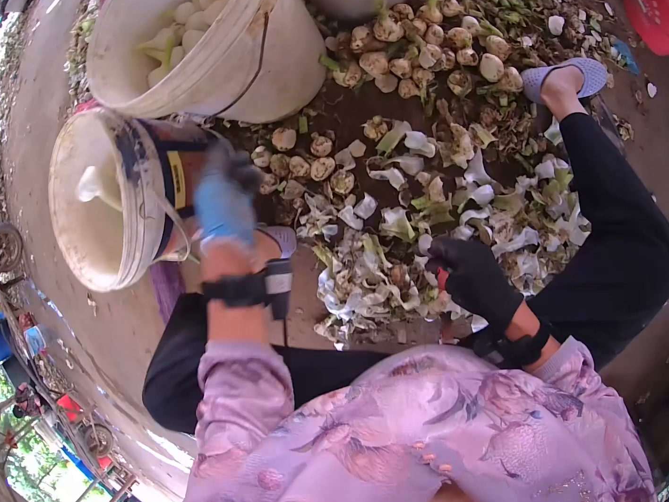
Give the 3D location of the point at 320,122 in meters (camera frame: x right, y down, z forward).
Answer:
(-0.028, -0.265, 0.559)

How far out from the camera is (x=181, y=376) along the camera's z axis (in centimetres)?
31.0

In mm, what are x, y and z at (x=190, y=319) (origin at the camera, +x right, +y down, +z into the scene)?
(-219, 107, 395)

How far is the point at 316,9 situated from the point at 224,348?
67.2 cm

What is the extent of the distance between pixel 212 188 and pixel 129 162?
5.53 inches

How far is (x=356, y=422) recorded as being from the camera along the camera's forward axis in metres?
0.209

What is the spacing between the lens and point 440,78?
0.468 metres

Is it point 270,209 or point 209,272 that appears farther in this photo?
point 270,209

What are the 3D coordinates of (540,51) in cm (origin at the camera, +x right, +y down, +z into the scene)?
(43.6, -41.2, 37.9)

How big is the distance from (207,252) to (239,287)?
2.01 inches

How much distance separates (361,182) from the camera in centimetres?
57.7

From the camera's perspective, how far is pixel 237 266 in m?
0.299

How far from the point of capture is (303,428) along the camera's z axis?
0.228 metres

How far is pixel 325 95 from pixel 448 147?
0.891ft

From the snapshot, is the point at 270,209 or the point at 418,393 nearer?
the point at 418,393

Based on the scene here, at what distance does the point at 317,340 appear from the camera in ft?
2.441

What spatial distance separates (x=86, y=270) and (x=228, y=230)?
37.7cm

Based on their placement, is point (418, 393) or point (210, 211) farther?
point (210, 211)

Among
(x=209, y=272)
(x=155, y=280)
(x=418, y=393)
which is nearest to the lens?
(x=418, y=393)

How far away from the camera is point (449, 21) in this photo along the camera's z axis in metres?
0.433

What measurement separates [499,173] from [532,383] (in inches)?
16.75

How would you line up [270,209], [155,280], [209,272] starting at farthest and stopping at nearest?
[155,280]
[270,209]
[209,272]

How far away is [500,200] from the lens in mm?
512
